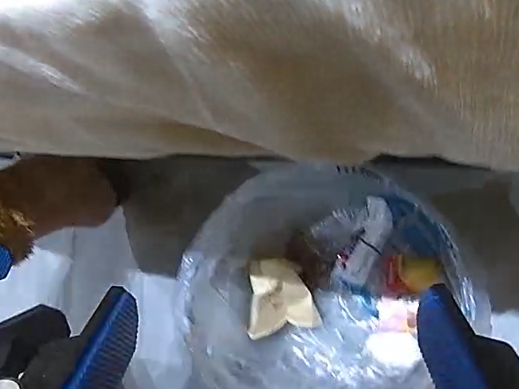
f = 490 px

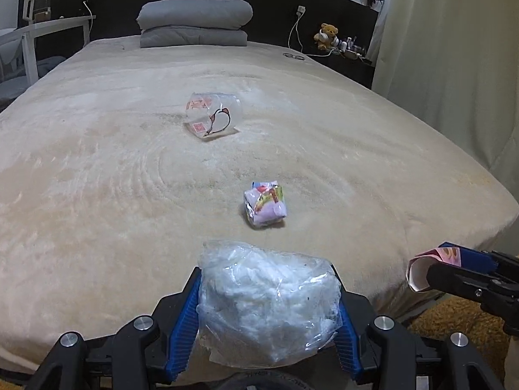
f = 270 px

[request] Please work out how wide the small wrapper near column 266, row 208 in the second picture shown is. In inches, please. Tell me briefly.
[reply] About 1.8 inches across.
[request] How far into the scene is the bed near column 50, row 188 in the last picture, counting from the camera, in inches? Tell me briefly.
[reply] About 10.2 inches from the camera.
